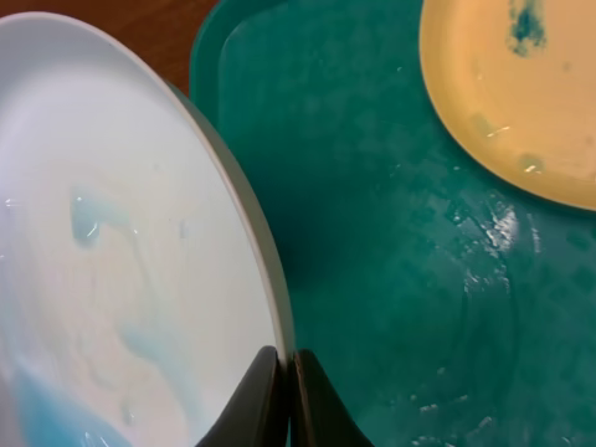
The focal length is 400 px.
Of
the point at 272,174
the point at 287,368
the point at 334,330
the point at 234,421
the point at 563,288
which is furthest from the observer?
the point at 272,174

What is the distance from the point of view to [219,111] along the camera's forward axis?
293 mm

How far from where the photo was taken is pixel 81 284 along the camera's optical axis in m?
0.145

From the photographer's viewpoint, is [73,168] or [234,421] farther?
[73,168]

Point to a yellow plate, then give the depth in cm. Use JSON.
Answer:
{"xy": [561, 113], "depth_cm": 19.3}

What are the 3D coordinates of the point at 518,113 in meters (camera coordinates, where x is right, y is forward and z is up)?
(0.108, 0.201, 0.054)

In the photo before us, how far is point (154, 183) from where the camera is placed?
121mm

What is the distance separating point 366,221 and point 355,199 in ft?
0.050

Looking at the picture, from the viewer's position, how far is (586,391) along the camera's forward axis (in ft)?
0.603

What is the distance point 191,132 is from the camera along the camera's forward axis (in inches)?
4.31

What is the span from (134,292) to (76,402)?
62mm

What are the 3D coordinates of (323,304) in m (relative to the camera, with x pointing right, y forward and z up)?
(0.015, 0.243, -0.049)

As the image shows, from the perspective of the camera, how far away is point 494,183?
208 mm

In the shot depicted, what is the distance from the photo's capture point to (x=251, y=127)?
0.279 meters

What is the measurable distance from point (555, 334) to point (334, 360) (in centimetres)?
11.3

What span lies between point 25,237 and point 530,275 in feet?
0.740

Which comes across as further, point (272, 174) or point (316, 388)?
point (272, 174)

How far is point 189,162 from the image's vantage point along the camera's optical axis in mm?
112
